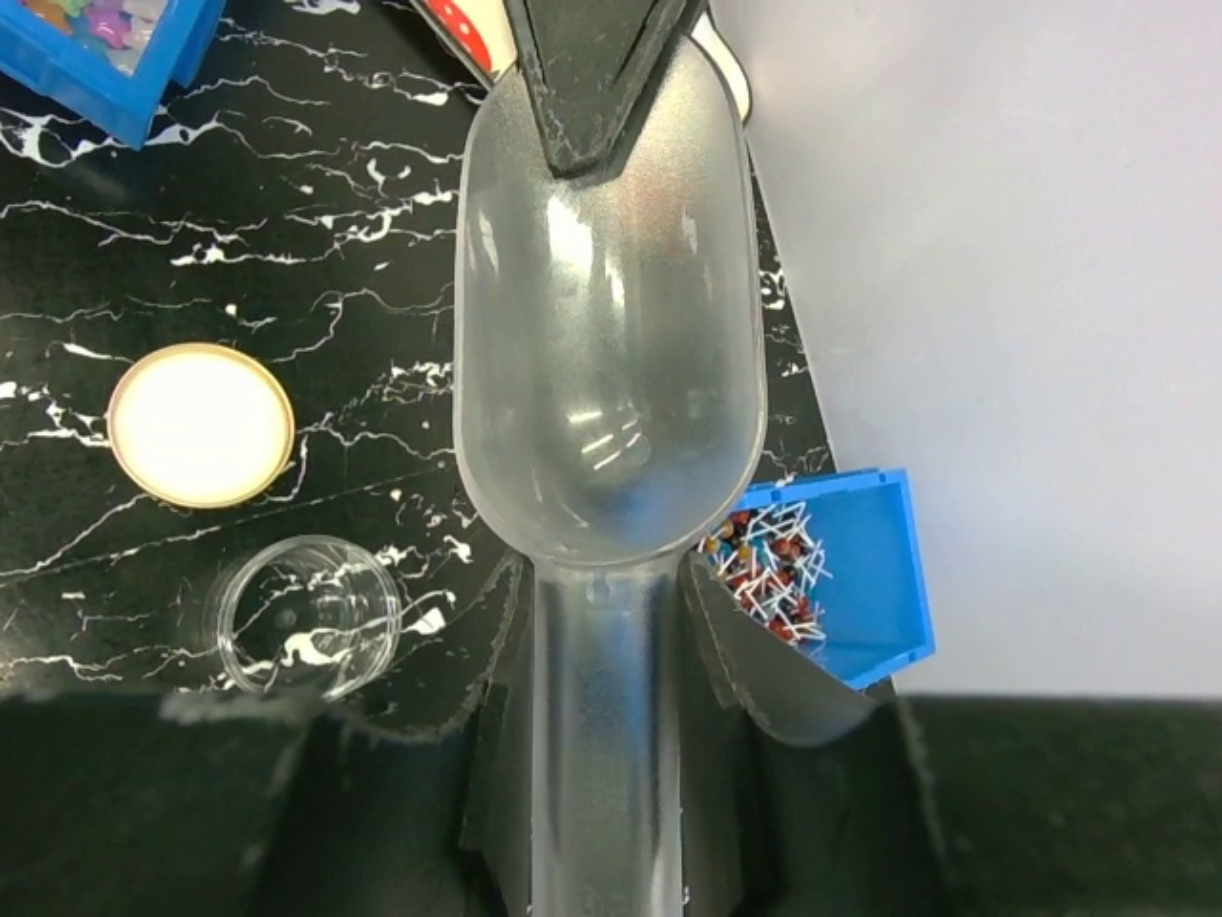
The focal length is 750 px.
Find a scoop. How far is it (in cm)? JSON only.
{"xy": [608, 352], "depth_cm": 14.0}
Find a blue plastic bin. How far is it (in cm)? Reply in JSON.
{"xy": [41, 56], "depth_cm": 32.1}
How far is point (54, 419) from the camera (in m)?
0.350
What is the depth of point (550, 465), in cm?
13.6
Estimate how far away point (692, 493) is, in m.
0.135
